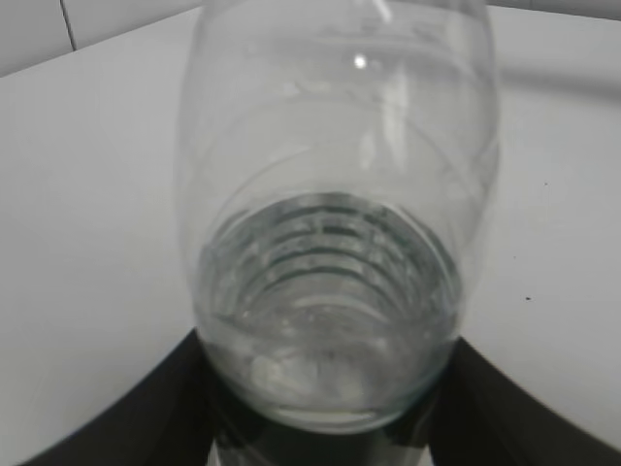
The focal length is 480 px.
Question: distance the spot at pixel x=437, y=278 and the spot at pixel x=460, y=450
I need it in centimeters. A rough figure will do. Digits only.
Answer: 11

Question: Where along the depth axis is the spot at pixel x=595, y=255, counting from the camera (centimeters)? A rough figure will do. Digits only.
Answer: 21

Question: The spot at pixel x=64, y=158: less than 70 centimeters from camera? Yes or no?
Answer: yes

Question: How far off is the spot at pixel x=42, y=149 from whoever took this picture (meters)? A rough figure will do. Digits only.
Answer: 0.29

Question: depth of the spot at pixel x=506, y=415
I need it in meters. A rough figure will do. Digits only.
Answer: 0.08

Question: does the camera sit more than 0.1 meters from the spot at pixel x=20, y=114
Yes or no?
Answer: yes

